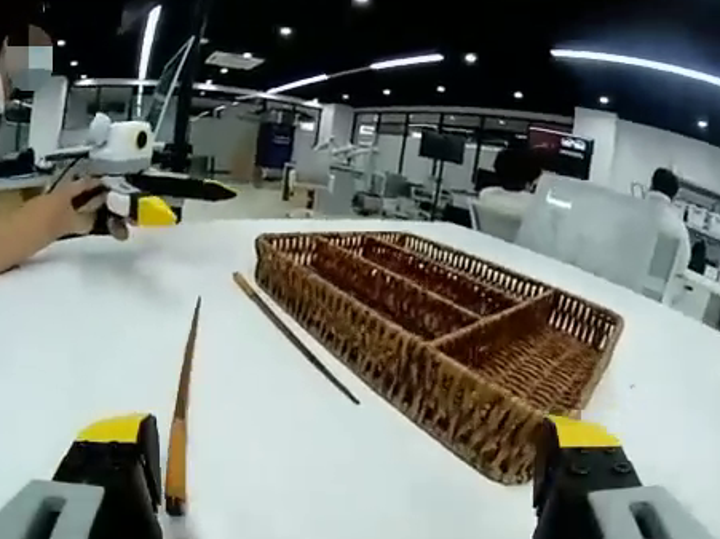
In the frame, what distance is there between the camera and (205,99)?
16.802ft

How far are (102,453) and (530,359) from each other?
0.32 m

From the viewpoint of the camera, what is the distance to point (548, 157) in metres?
2.56

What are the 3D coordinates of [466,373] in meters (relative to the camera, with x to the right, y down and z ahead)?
(0.057, 0.055, 0.167)

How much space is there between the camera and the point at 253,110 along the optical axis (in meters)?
5.45

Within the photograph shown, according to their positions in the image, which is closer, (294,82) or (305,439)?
(305,439)

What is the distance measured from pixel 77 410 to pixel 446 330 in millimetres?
282

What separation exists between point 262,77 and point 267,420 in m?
6.42

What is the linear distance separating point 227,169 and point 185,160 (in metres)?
5.27

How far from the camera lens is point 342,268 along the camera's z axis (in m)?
0.38

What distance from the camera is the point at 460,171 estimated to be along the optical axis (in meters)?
5.46

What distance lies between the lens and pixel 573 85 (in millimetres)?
3635

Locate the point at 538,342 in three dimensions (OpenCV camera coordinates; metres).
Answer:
(0.187, 0.075, 0.311)

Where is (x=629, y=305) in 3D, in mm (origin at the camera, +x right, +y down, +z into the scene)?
(558, 73, 526)

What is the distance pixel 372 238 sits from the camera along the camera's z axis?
1.533ft

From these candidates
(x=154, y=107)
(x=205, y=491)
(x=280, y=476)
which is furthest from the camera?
(x=154, y=107)

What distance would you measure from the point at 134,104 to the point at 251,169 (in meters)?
2.55

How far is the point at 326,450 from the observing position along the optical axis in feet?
0.55

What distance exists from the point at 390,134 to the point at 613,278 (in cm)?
563.1

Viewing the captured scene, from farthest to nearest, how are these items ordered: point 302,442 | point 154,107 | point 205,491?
point 154,107, point 302,442, point 205,491

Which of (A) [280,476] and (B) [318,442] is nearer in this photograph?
(A) [280,476]

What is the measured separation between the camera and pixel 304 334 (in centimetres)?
28.6

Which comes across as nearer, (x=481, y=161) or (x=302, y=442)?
(x=302, y=442)
